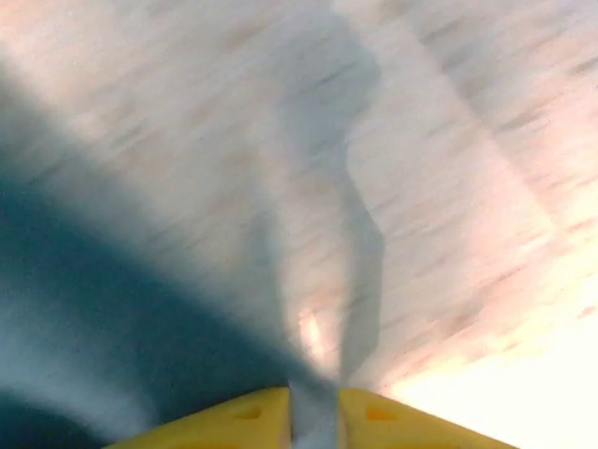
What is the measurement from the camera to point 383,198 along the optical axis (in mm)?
82

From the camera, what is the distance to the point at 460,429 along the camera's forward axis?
71 mm

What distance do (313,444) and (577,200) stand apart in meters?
0.072

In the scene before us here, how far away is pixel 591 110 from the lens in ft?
0.265

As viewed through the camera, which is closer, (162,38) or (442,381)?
(162,38)

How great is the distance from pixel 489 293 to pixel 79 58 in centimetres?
8.1

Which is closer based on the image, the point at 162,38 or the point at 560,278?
the point at 162,38

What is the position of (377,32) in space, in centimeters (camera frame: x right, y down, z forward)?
(1.2, -2.8, 7.1)

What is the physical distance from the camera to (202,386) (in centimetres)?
9.1

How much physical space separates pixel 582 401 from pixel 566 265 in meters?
0.040

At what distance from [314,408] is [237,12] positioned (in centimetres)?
7.5

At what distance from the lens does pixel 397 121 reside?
0.252 ft

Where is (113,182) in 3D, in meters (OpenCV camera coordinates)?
(-0.028, -0.006, 0.074)

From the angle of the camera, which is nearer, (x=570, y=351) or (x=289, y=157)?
(x=289, y=157)

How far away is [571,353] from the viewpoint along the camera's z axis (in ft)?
0.338

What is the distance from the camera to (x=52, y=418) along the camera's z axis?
0.293 feet

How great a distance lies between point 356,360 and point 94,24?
0.239 ft

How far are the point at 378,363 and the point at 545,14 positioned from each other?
68mm

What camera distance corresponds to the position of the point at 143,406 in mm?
91

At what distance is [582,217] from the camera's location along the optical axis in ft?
0.293

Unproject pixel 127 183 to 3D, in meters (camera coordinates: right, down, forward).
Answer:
(-0.026, -0.006, 0.074)
